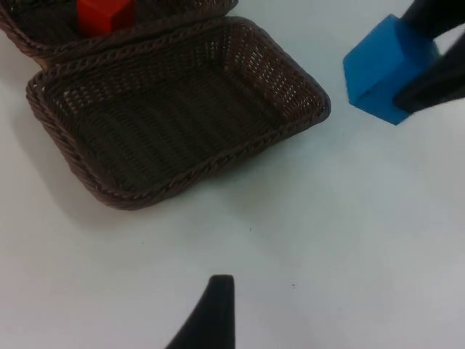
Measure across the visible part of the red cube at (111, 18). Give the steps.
Physical span ≈ 6.7 cm
Edge pixels: (78, 18), (134, 18)
Apparent span = 134 − 78 = 56 px
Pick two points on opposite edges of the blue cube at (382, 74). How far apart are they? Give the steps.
Physical span ≈ 6.4 cm
Edge pixels: (364, 110), (407, 27)
Apparent span = √((407 − 364)² + (110 − 27)²) = 93 px
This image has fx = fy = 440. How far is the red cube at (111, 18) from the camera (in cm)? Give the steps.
Depth = focal length × physical span ÷ apparent span = 440 × 6.7 ÷ 56 = 52.6 cm
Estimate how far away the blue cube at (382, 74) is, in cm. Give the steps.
Depth = focal length × physical span ÷ apparent span = 440 × 6.4 ÷ 93 = 30.3 cm
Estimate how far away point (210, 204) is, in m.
0.48
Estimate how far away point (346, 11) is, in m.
0.76
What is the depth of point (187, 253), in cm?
43.9
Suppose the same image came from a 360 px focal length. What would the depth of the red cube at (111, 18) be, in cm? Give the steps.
Depth = focal length × physical span ÷ apparent span = 360 × 6.7 ÷ 56 = 43.1 cm
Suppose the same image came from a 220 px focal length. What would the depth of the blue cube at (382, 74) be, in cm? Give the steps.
Depth = focal length × physical span ÷ apparent span = 220 × 6.4 ÷ 93 = 15.1 cm
